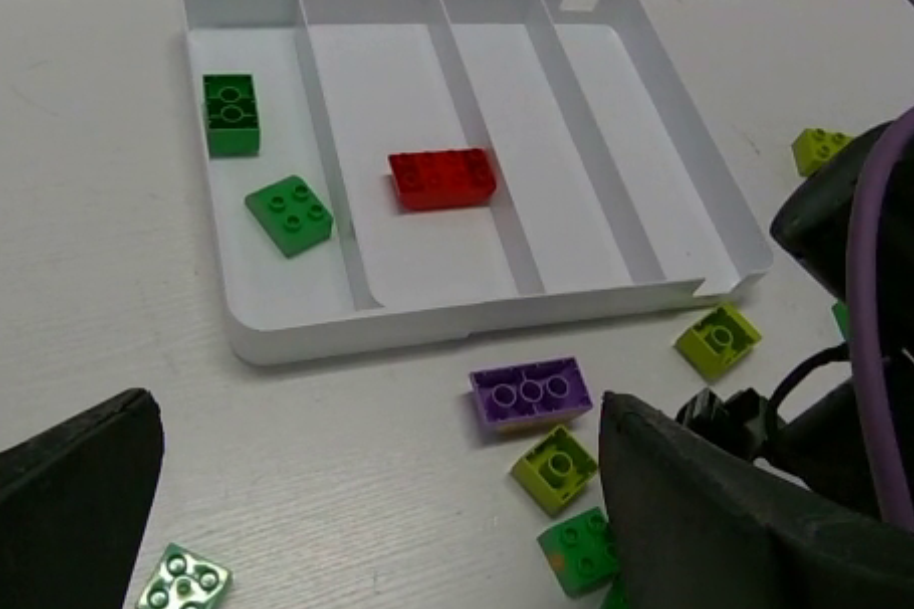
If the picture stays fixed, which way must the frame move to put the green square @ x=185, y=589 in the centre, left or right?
left
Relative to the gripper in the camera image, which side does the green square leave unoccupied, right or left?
right
